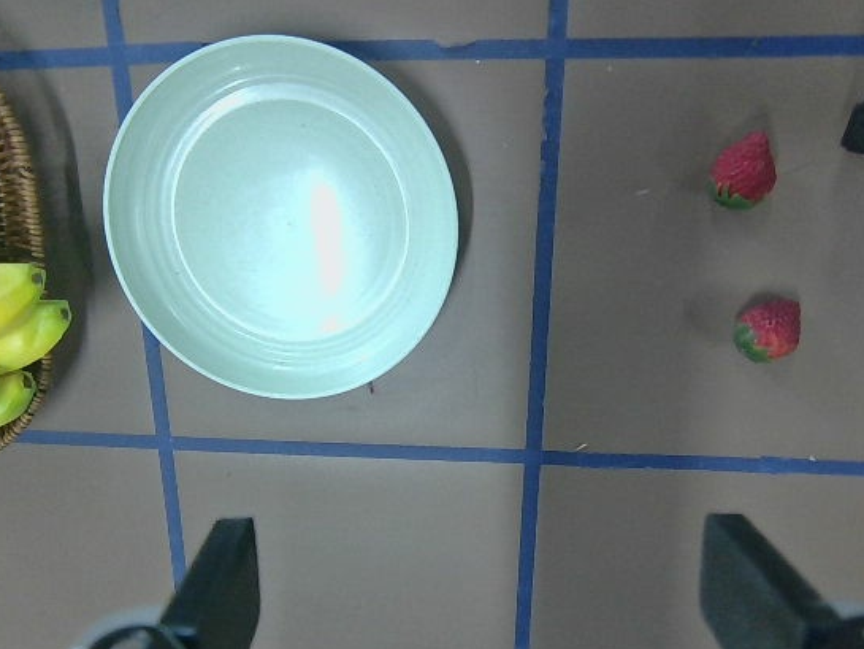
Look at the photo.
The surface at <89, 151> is 0.0 inches above the tabletop.
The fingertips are 11.0 inches off the tabletop.
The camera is 16.4 inches above the tabletop.
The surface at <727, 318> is 0.0 inches above the tabletop.
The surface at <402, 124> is 0.6 inches above the tabletop.
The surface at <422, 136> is 0.7 inches above the tabletop.
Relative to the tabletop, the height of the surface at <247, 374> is 0.8 inches.
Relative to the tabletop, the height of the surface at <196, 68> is 0.9 inches.
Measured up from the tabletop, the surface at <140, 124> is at 0.9 inches.
